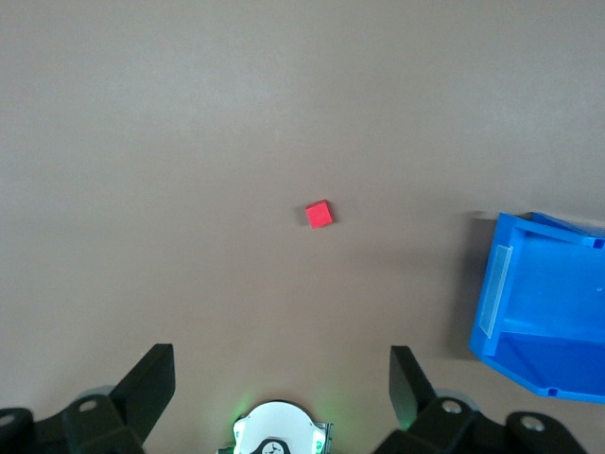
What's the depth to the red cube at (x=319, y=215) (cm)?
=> I'd estimate 59.8cm.
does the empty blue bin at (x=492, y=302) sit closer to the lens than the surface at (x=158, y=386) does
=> no
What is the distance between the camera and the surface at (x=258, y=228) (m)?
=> 0.646m or so.
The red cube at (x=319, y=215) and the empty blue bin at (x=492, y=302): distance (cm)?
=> 31.0cm
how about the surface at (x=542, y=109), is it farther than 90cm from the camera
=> no
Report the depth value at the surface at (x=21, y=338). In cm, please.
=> I'd say 74.5cm.
